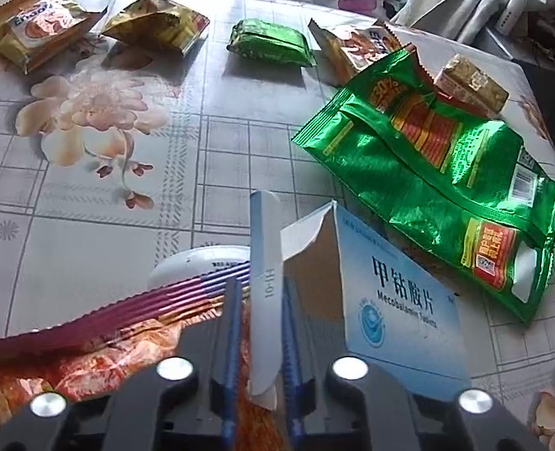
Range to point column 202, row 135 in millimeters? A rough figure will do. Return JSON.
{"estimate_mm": 277}
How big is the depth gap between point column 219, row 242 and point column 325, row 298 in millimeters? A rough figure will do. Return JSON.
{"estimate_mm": 110}
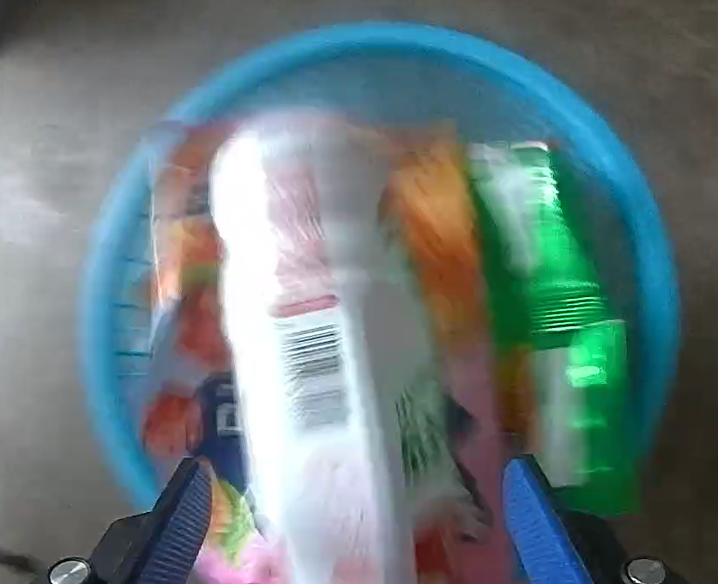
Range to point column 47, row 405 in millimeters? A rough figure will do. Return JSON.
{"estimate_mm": 494}
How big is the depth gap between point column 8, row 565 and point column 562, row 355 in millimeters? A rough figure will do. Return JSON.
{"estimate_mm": 287}
